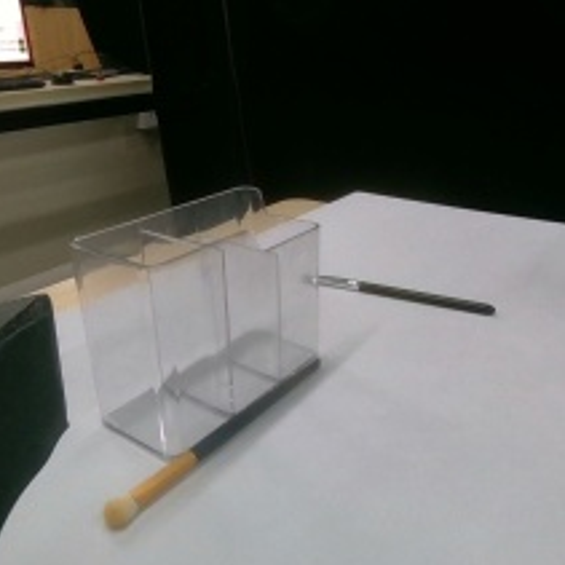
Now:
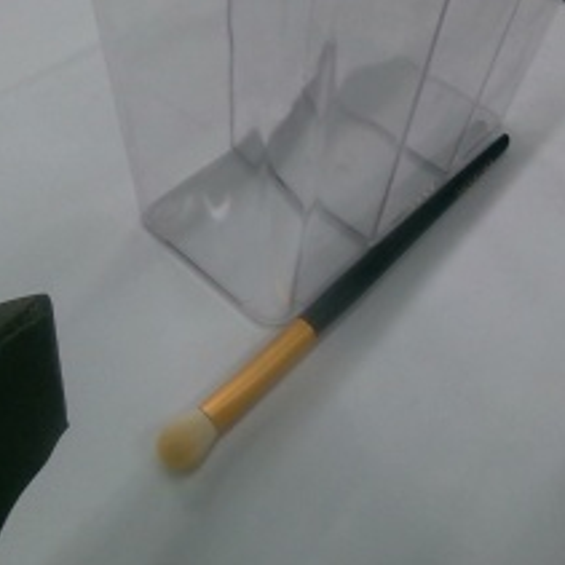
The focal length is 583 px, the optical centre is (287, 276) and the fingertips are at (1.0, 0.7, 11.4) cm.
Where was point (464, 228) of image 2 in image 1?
[292, 406]
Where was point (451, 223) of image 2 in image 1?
[284, 405]
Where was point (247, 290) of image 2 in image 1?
[161, 446]
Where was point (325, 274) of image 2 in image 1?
[203, 432]
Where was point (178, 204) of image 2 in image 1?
[124, 412]
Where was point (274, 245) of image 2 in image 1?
[177, 422]
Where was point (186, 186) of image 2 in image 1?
[129, 403]
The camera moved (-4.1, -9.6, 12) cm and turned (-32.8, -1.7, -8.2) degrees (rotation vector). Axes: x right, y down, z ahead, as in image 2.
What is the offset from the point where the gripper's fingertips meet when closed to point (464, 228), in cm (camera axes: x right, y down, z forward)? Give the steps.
In image 1: (292, 406)
Lens distortion: small
Without the rotation = (292, 406) rotated by (32.8, 1.7, 8.2) degrees = (316, 63)
Parallax in y = 63 - 228 = -165 px
Pixels from centre = 63 - 276 = -213 px
Depth = (focal length * move down - pixels from centre * move ahead) / parallax = (583 * (-9.6) - (-213) * 12) / (-165) = (-5596.8 - (-2556)) / (-165) = -3040.8 / (-165) = 18.4 cm
Right of the camera = (x - centre x) * depth / focal length = (464 - 287) * 18.4 / 583 = 5.6 cm
Down from the camera = (y - centre y) * depth / focal length = (228 - 276) * 18.4 / 583 = -1.5 cm
From the fingertips = (right, down, depth) - fingertips = (5.6, -1.5, 18.4) - (1.0, 0.7, 11.4) = (4.6, -2.2, 7.0) cm
Between the fingers? no
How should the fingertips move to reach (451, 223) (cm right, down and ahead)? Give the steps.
In image 1: (284, 405)
Lens distortion: small
Without the rotation = (284, 405) rotated by (32.8, 1.7, 8.2) degrees = (308, 61)
Parallax in y = 61 - 223 = -162 px
Pixels from centre = 61 - 276 = -215 px
Depth = (focal length * move down - pixels from centre * move ahead) / parallax = (583 * (-9.6) - (-215) * 12) / (-162) = (-5596.8 - (-2580)) / (-162) = -3016.8 / (-162) = 18.6 cm
Right of the camera = (x - centre x) * depth / focal length = (451 - 287) * 18.6 / 583 = 5.2 cm
Down from the camera = (y - centre y) * depth / focal length = (223 - 276) * 18.6 / 583 = -1.7 cm
From the fingertips = (right, down, depth) - fingertips = (5.2, -1.7, 18.6) - (1.0, 0.7, 11.4) = (4.2, -2.4, 7.2) cm
Between the fingers? no
